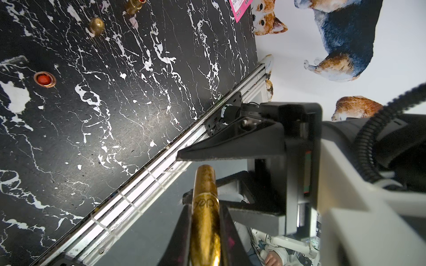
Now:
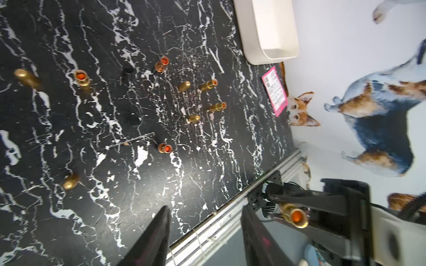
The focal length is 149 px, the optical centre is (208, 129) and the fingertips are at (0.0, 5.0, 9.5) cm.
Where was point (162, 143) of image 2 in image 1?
[40, 72]
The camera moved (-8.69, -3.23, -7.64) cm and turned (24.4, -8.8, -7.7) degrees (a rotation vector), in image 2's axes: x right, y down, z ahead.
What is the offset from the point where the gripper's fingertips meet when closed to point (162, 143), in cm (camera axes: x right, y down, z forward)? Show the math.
Same point in image 1: (40, 72)
Lens distortion: small
Corrected for the turn = (40, 72) rotated by (-24.4, 8.8, 7.7) degrees = (98, 125)
Disparity in x = 98 − 162 = -64 px
Pixels from centre = 98 − 208 = -110 px
Depth = (focal length × move right − pixels from centre × move ahead) ÷ disparity = (149 × (-8.69) − (-110) × (-7.64)) ÷ (-64) = (-1294.81 − 840.4) ÷ (-64) = -2135.21 ÷ (-64) = 33.4 cm
Right of the camera ≈ -10.3 cm
Down from the camera ≈ 2.9 cm
From the fingertips = (right, down, depth) − fingertips = (-10.3, 2.9, 33.4) − (0.0, 5.0, 9.5) = (-10.3, -2.1, 23.9) cm
Between the fingers? no
